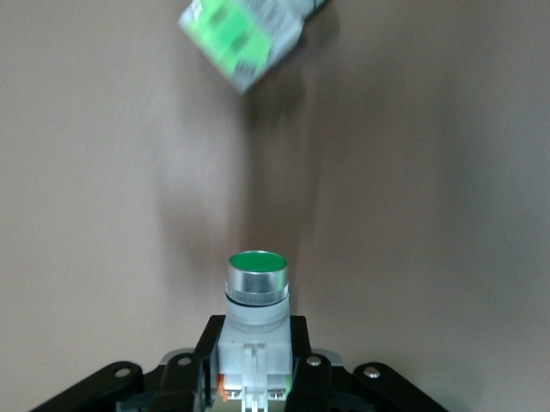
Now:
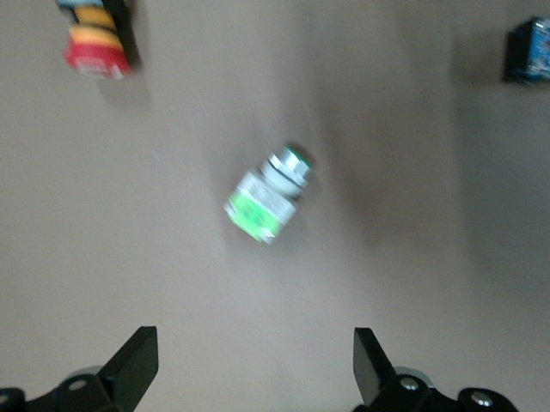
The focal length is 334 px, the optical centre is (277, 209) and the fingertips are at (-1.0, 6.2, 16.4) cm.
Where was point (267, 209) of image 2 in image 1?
[260, 22]
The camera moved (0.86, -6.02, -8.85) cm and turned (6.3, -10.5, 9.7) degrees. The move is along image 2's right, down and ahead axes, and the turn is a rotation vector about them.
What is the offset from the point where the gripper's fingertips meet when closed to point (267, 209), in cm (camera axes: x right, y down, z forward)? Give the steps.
Match in image 1: (260, 22)
Lens distortion: small
With the camera's turn undone = (260, 22) rotated by (-6.3, 10.5, -9.7) degrees = (294, 68)
Disparity in y = 68 − 209 = -141 px
Pixels from centre = 68 − 209 = -141 px
Depth = (focal length × move down − pixels from centre × move ahead) ÷ disparity = (334 × (-6.02) − (-141) × (-8.85)) ÷ (-141) = (-2010.68 − 1247.85) ÷ (-141) = -3258.53 ÷ (-141) = 23.1 cm
Right of the camera = (x − centre x) × depth ÷ focal length = (267 − 277) × 23.1 ÷ 334 = -0.7 cm
Down from the camera = (y − centre y) × depth ÷ focal length = (209 − 209) × 23.1 ÷ 334 = 0.0 cm
From the fingertips = (right, down, depth) − fingertips = (-0.7, 0.0, 23.1) − (-1.0, 6.2, 16.4) = (0.3, -6.2, 6.7) cm
If I closed now, would that point be between the fingertips? no
